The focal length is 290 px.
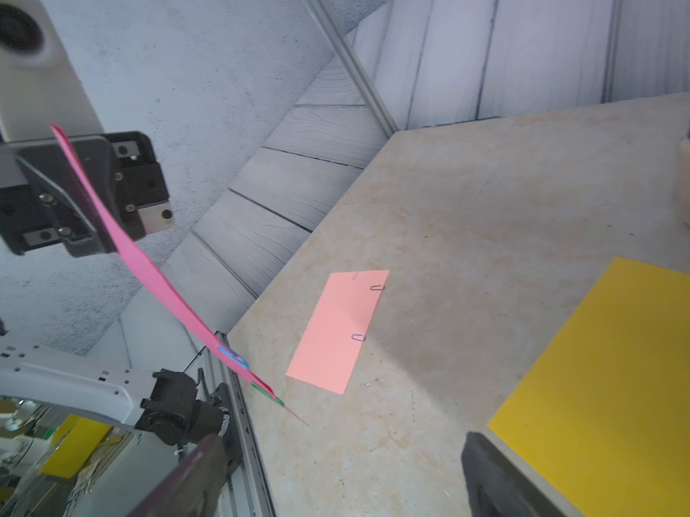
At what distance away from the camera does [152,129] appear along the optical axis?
59.0cm

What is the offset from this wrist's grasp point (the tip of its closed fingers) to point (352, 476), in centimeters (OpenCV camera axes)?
(0.8, 17.8, 22.9)

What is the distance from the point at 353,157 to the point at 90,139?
0.67 meters

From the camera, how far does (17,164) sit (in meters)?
0.17

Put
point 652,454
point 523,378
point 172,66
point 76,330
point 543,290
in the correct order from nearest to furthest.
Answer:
1. point 652,454
2. point 523,378
3. point 543,290
4. point 172,66
5. point 76,330

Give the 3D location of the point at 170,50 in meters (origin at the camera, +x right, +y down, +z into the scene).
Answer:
(-0.334, -0.370, 0.578)

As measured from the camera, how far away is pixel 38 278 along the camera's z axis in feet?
1.89

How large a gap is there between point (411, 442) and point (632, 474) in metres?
0.18

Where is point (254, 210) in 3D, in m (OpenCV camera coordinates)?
(-0.222, -0.107, 0.717)

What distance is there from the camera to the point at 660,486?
189 mm

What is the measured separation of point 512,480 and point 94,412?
530 millimetres

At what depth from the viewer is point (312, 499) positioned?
0.33m

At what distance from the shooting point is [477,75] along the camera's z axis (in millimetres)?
559

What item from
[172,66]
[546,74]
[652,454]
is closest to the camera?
[652,454]

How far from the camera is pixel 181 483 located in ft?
0.23

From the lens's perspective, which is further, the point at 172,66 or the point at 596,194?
the point at 172,66

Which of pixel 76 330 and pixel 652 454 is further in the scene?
pixel 76 330

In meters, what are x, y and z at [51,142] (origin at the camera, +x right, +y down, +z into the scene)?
(-0.166, -0.061, 0.168)

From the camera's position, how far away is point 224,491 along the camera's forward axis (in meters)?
0.42

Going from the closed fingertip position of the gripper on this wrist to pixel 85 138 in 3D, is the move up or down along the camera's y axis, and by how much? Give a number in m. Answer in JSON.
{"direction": "up", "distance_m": 0.122}

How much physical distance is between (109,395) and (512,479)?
50.7 centimetres

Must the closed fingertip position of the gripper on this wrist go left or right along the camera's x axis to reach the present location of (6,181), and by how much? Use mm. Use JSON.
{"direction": "left", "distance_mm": 201}

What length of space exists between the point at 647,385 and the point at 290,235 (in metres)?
0.68

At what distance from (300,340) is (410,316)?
0.708 feet

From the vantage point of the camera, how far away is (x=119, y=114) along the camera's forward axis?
56.1cm

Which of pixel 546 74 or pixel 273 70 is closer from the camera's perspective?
pixel 546 74

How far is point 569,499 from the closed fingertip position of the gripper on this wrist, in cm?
23.6
